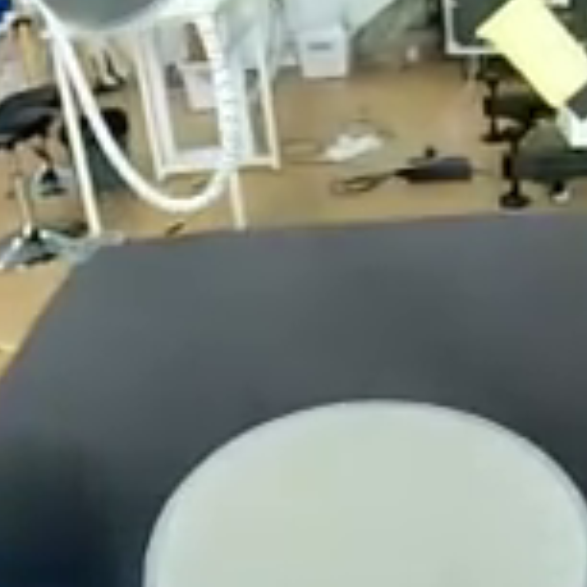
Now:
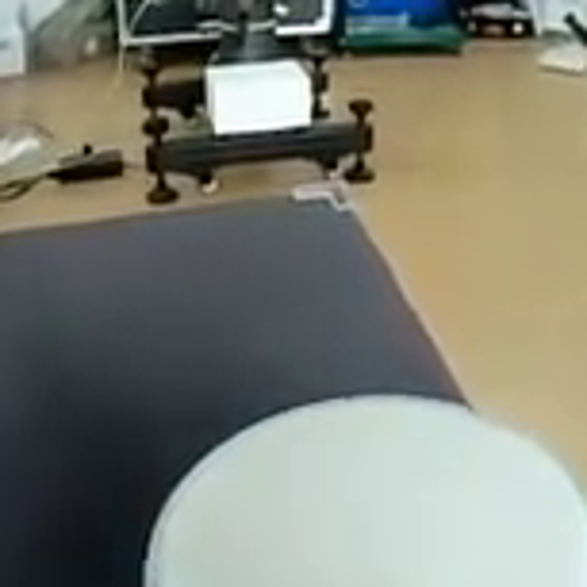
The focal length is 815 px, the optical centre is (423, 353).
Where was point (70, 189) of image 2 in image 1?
[419, 188]
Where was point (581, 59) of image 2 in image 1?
out of view
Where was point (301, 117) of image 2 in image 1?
out of view
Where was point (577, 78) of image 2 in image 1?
out of view
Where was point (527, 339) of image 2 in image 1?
out of view
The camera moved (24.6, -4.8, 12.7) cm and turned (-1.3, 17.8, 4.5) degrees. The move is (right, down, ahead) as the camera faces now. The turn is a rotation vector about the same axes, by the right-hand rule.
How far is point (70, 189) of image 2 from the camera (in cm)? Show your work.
Match in image 1: (419, 188)
Lens distortion: too large to triangulate
Estimated depth: about 232.2 cm
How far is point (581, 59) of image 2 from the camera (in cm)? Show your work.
Match in image 1: out of view, so can't triangulate
Estimated depth: about 359.5 cm
